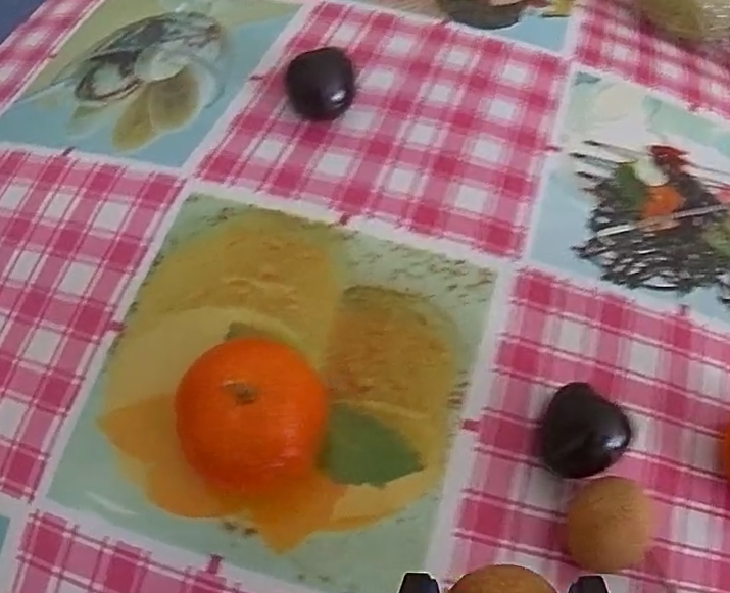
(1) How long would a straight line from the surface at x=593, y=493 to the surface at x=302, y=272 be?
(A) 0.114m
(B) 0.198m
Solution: A
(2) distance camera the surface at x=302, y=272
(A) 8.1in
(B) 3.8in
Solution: A
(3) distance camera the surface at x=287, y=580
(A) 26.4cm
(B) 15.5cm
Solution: B
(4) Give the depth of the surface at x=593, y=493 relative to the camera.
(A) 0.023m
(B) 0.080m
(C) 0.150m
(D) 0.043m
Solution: C
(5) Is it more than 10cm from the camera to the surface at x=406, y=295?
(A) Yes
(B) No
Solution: A
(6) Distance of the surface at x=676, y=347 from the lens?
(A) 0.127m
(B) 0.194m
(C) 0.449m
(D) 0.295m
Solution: B
